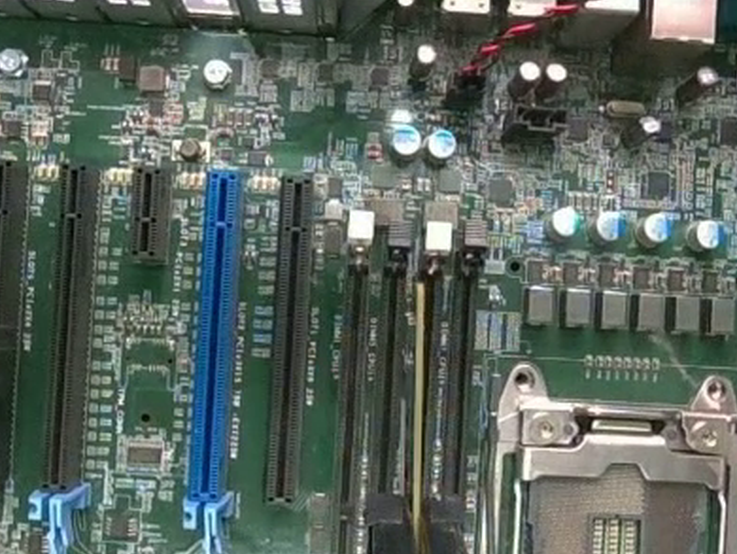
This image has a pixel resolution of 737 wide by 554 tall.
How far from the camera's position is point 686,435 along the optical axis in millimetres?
210

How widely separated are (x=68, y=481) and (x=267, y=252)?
8.4 cm

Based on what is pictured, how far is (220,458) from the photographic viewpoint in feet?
0.672

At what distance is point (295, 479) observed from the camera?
209mm

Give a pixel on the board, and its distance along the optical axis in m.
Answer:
(144, 114), 0.215 m

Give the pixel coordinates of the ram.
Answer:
(420, 394)

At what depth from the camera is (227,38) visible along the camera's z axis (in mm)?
217

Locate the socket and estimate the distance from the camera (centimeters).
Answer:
(617,520), 21.2 centimeters

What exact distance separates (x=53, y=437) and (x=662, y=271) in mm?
180

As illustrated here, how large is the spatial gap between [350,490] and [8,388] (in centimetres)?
9.8

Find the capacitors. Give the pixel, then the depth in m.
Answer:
[609,227], 0.209 m

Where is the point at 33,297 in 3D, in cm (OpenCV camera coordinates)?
(-9.6, 0.6, 21.2)

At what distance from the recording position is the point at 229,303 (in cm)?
20.6

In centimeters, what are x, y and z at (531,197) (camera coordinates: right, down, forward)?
(4.8, -2.3, 21.7)

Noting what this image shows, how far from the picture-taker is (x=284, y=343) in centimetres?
20.7

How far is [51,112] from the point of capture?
0.704ft

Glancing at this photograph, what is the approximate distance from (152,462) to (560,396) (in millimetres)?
119

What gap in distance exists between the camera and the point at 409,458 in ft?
0.697
